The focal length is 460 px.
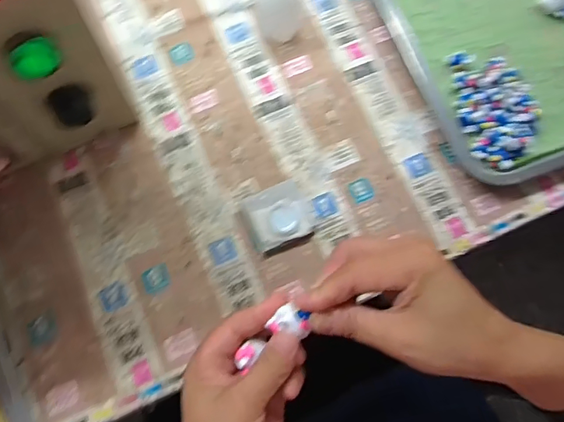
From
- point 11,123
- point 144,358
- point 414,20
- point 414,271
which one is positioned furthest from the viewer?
point 414,20

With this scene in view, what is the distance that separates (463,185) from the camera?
41.4cm

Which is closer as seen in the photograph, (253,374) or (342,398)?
(253,374)

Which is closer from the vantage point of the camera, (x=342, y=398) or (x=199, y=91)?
(x=199, y=91)

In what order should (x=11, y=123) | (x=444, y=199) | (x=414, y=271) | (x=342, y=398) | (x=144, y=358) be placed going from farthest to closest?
1. (x=342, y=398)
2. (x=444, y=199)
3. (x=144, y=358)
4. (x=11, y=123)
5. (x=414, y=271)

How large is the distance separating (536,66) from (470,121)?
10.4 cm

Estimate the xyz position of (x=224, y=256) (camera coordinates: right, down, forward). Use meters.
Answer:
(-0.049, 0.037, 0.385)

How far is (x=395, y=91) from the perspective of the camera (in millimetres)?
435

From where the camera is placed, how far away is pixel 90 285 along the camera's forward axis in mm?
371

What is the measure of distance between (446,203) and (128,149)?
28.8 centimetres

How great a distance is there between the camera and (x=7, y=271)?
14.29 inches

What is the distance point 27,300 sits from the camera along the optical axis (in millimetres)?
363

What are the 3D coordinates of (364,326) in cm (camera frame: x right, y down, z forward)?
(4.9, 6.9, 28.7)

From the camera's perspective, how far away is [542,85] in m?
0.44

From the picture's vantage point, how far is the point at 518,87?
16.58 inches

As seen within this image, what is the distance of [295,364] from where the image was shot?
30.4cm

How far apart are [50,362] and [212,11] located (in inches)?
13.55

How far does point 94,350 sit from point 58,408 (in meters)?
0.05

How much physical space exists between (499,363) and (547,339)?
0.150 ft

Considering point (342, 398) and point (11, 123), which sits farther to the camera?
point (342, 398)

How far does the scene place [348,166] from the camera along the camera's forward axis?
0.41m

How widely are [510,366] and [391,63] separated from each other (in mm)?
285

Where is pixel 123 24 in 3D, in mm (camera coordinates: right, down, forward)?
(-156, -184, 424)
